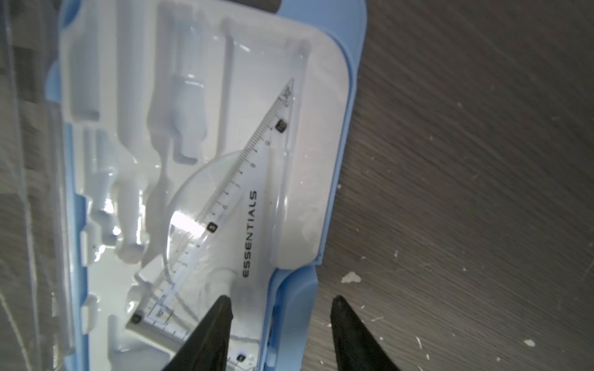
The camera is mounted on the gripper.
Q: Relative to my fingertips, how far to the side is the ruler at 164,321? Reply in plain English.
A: Lining my fingers up with the ruler at 164,321 takes a sideways move of 5.5 centimeters to the left.
